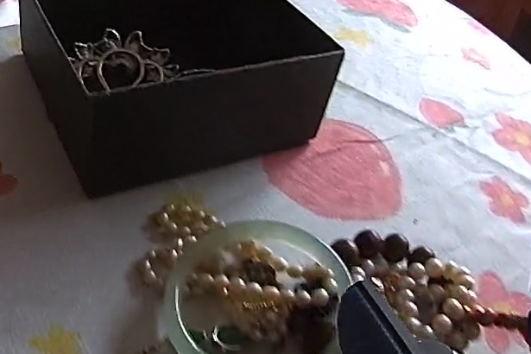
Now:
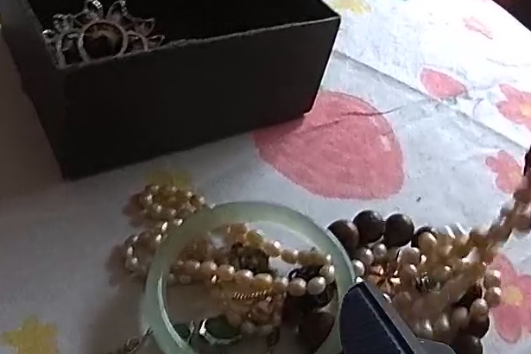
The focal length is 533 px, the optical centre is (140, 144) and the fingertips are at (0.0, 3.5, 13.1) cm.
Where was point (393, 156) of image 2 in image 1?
[392, 181]
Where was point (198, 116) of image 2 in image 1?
[211, 141]
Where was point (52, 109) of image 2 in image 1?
[76, 134]
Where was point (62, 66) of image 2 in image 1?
[88, 95]
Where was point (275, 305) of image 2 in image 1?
[282, 315]
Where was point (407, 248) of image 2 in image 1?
[404, 264]
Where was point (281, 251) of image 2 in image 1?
[287, 267]
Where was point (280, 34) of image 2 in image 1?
[288, 67]
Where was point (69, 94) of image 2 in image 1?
[95, 122]
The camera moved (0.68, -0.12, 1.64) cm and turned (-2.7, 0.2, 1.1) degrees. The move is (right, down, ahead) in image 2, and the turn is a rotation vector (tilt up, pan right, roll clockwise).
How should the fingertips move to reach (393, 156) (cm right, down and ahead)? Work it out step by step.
Match in image 1: (392, 181)
Lens distortion: too large to triangulate
Depth by eye ≈ 23.7 cm
Right of the camera ≈ 12.3 cm
Down from the camera ≈ 0.6 cm
Offset = (right, down, depth) − fingertips = (12.3, 0.6, 23.7) − (0.0, 3.5, 13.1) = (12.3, -2.9, 10.6) cm
Between the fingers? no
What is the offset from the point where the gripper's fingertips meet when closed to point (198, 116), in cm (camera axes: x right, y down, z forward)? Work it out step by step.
Match in image 1: (211, 141)
Lens distortion: small
Without the rotation = (211, 141) rotated by (2.7, -0.2, -1.1) degrees = (209, 115)
Disparity in x = 209 − 198 = 11 px
Pixels from centre = 209 − 140 = 69 px
Depth = (focal length × move right − pixels from centre × move ahead) ÷ disparity = (533 × 0.68 − 69 × 1.64) ÷ 11 = (362.44 − 113.16) ÷ 11 = 249.28 ÷ 11 = 22.7 cm
Right of the camera = (x − centre x) × depth ÷ focal length = (198 − 140) × 22.7 ÷ 533 = 2.5 cm
Down from the camera = (y − centre y) × depth ÷ focal length = (116 − 144) × 22.7 ÷ 533 = -1.2 cm
Offset = (right, down, depth) − fingertips = (2.5, -1.2, 22.7) − (0.0, 3.5, 13.1) = (2.5, -4.7, 9.6) cm
Between the fingers? no
